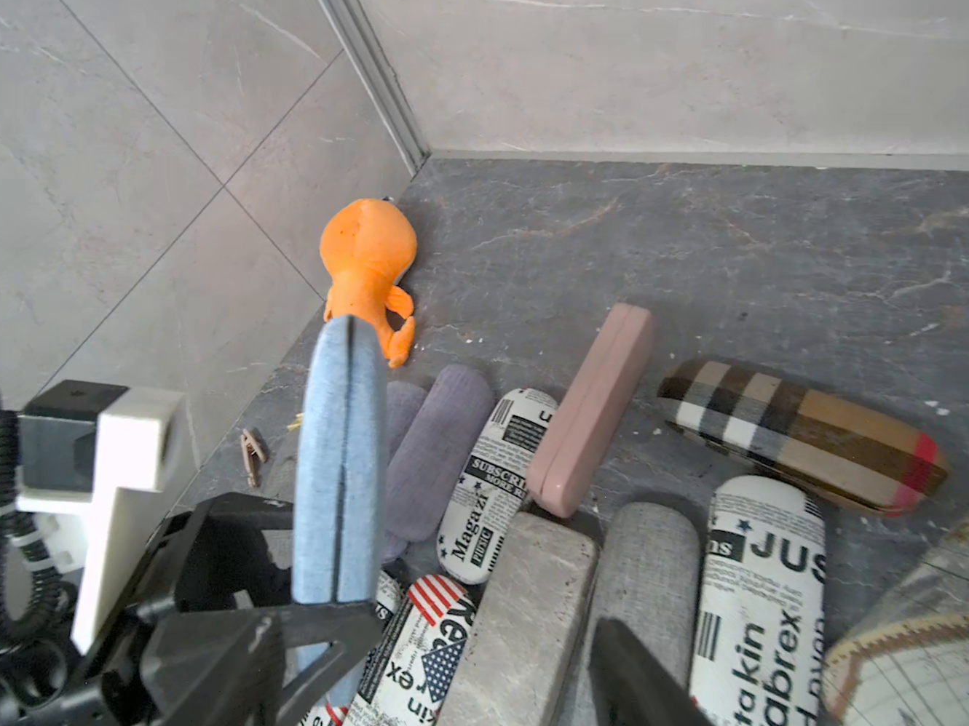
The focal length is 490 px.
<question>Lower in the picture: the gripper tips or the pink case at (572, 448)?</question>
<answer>the gripper tips</answer>
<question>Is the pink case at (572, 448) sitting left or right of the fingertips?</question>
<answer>right</answer>
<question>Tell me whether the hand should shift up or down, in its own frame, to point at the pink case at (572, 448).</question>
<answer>down</answer>
